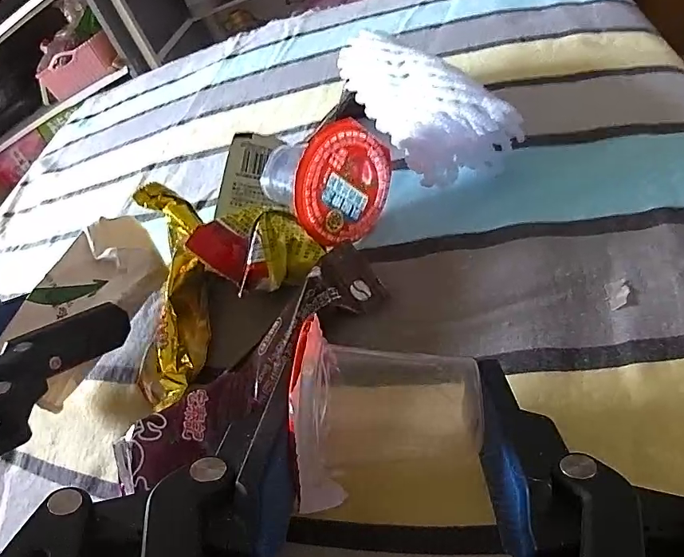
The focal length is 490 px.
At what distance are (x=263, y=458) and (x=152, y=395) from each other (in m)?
0.10

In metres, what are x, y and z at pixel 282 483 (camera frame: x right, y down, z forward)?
(-0.012, 0.039, 0.088)

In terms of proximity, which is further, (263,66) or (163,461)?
(263,66)

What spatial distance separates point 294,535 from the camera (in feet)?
0.42

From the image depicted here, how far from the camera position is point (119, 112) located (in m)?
0.44

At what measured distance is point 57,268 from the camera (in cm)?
19.9

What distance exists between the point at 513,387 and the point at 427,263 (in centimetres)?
5.8

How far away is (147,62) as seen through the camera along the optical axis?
971mm

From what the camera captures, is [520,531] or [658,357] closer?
[520,531]

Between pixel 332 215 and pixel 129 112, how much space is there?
342 mm

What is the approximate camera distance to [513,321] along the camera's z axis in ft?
0.48

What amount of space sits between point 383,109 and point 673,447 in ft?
0.55

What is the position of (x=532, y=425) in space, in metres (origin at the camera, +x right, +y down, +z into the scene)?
(0.037, 0.029, 0.088)

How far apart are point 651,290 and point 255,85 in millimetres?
300

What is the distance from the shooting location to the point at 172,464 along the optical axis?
4.56 inches

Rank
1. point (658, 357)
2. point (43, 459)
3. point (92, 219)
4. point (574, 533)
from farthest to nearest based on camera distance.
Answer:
point (92, 219) > point (43, 459) > point (658, 357) > point (574, 533)

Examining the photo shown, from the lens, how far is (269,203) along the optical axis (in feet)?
0.69

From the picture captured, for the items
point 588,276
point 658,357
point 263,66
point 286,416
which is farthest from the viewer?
point 263,66

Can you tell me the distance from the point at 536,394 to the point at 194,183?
22.5 cm

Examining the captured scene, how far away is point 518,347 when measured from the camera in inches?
5.52

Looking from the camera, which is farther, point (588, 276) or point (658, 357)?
point (588, 276)

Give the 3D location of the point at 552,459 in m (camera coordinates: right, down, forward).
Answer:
(0.037, 0.033, 0.078)

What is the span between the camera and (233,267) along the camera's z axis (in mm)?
180
